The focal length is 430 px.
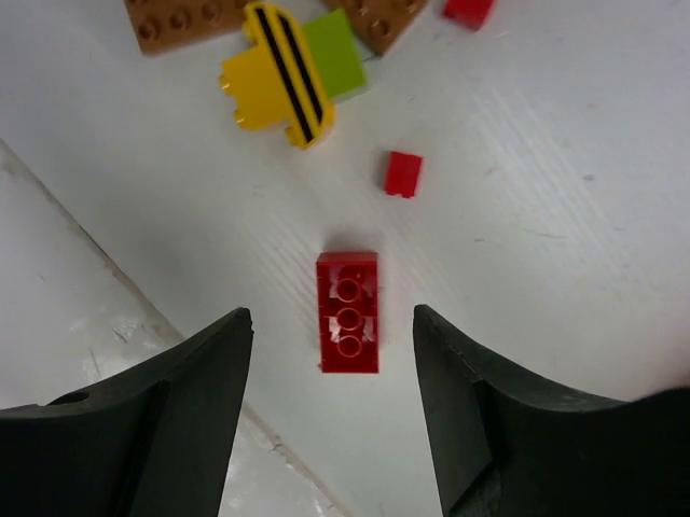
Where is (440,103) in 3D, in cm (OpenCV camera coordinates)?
(4.6, -7.8, 21.1)

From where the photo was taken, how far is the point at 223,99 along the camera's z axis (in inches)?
8.57

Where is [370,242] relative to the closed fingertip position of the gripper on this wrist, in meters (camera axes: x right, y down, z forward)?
(0.018, -0.030, 0.085)

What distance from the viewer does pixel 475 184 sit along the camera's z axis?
221mm

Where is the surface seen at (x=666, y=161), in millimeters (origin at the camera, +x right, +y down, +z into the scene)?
(160, -51, 211)

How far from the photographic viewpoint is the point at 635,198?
21.7cm

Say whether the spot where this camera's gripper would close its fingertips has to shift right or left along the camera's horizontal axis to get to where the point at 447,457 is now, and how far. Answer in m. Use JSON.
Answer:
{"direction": "right", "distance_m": 0.029}

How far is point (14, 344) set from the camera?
26.7 centimetres

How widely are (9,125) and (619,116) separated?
0.318m

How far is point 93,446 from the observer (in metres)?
0.057

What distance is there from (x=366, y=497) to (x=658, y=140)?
27.1cm

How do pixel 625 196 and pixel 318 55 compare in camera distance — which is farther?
pixel 625 196

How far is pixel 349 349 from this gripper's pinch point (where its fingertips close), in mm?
86

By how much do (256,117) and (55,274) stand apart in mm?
163

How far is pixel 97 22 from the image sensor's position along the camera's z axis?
0.692 feet

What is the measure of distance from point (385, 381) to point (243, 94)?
0.177 metres

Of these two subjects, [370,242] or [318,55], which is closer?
[318,55]

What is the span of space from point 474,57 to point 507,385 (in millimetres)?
177

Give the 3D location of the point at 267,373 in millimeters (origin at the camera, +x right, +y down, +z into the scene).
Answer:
(-49, 69, 262)

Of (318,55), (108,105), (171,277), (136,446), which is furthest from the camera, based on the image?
(171,277)

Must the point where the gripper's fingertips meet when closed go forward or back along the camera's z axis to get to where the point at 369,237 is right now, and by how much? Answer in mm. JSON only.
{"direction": "forward", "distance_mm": 84}

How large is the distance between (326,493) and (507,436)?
263mm

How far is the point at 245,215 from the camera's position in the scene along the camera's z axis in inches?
9.24

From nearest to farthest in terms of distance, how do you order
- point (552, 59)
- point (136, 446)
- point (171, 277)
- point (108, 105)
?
point (136, 446)
point (552, 59)
point (108, 105)
point (171, 277)

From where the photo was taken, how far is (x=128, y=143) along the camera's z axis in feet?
0.747

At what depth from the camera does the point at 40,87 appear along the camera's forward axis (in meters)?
0.222

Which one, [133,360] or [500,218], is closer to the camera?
[500,218]
